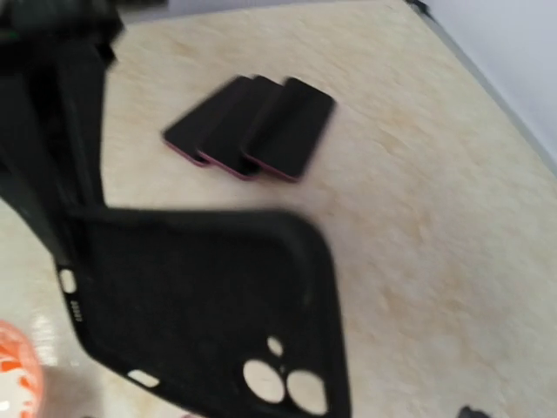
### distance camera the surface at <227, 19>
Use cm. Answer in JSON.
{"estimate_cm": 65.9}

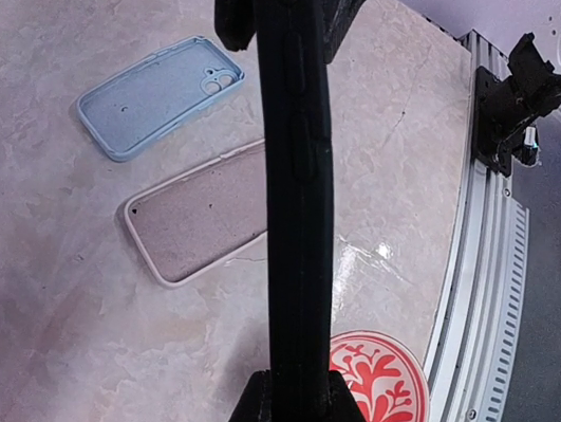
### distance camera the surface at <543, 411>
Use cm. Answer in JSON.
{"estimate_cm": 32.4}

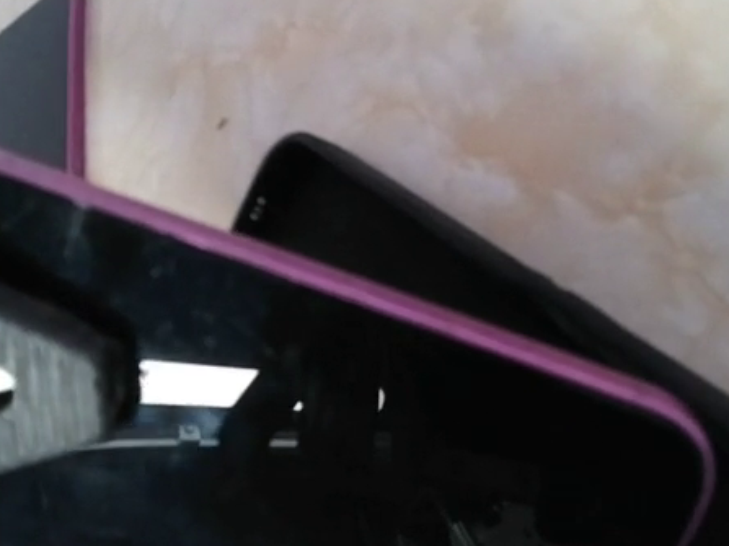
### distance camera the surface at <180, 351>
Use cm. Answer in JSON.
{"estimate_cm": 11.6}

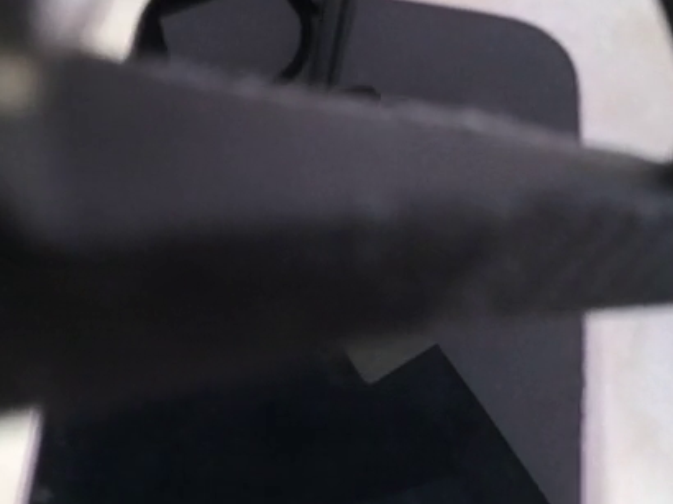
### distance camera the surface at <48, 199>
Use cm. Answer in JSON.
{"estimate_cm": 2.8}

